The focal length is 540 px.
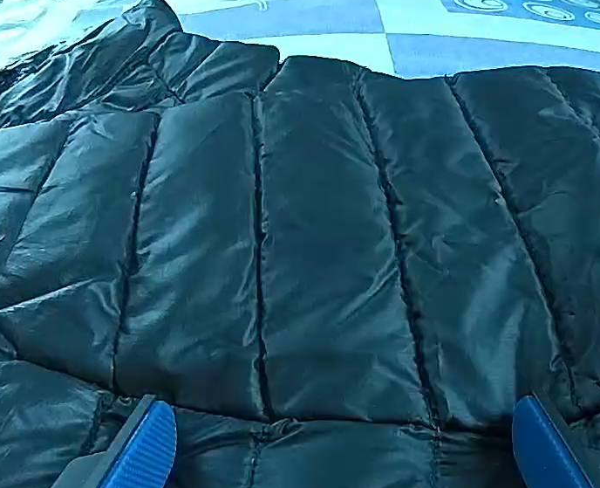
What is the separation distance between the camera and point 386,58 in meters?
0.27

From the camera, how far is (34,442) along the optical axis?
4.60 inches

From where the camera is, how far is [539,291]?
135mm

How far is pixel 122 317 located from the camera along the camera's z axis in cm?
14.2

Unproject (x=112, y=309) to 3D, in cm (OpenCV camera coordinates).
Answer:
(-5.3, 1.8, 14.3)

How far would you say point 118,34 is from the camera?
0.28m

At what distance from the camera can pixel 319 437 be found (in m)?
0.12

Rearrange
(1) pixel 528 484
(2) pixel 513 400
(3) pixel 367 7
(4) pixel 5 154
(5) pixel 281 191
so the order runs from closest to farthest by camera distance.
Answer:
(1) pixel 528 484 → (2) pixel 513 400 → (5) pixel 281 191 → (4) pixel 5 154 → (3) pixel 367 7

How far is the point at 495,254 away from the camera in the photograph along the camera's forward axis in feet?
0.47

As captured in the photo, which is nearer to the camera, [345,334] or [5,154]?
[345,334]

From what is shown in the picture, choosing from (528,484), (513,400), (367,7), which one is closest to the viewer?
(528,484)

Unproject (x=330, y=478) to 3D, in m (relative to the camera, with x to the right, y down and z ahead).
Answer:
(0.006, 0.050, 0.107)

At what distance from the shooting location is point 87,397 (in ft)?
0.42

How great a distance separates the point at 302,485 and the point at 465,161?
0.386 ft

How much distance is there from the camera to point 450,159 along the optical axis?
0.17m

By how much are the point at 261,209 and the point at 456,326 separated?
69 mm

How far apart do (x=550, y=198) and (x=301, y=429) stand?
0.341ft

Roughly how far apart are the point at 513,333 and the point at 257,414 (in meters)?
0.07

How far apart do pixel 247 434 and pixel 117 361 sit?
4.1 cm

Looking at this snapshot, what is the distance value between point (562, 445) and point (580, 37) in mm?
307

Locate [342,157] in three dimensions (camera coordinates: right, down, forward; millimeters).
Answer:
(14, -29, 178)

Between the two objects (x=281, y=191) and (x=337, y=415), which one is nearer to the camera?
(x=337, y=415)

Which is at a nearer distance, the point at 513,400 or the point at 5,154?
the point at 513,400
